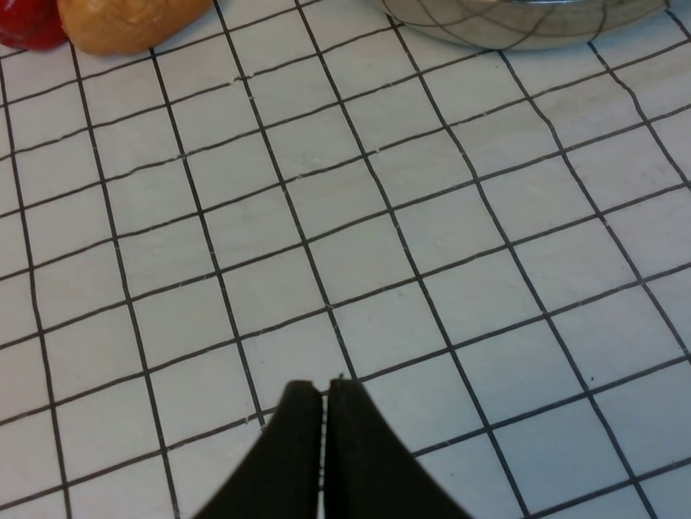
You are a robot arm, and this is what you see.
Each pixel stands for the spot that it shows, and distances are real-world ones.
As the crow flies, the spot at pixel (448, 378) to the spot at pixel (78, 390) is 18 cm.
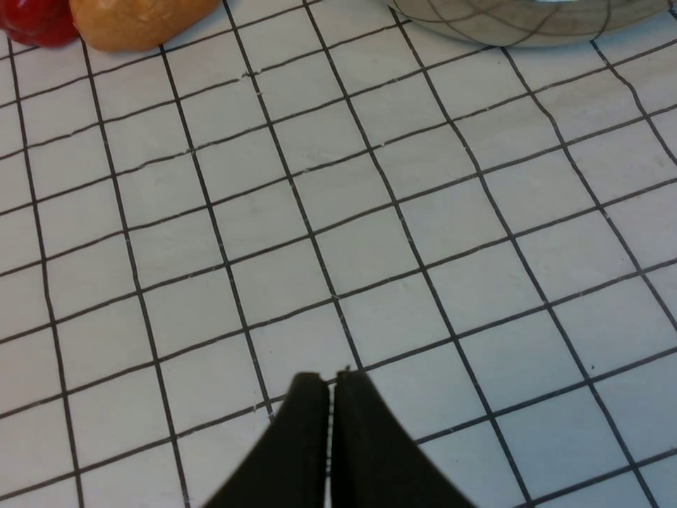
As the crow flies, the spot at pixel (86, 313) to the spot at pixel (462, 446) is 20 cm.
